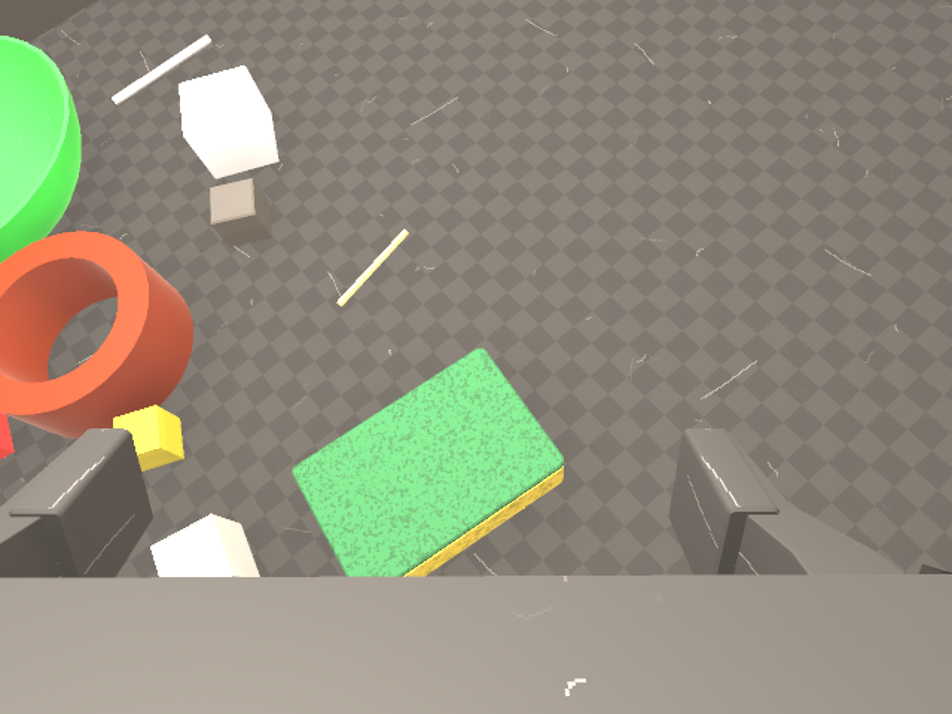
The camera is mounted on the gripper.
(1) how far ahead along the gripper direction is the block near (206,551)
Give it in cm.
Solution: 14.7 cm
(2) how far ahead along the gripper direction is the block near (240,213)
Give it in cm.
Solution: 29.9 cm
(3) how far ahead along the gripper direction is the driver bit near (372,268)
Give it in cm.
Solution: 28.6 cm
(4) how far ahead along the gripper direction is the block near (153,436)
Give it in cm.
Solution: 20.1 cm
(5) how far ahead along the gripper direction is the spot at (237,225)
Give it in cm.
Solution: 30.1 cm
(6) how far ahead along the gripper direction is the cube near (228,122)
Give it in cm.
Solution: 33.1 cm
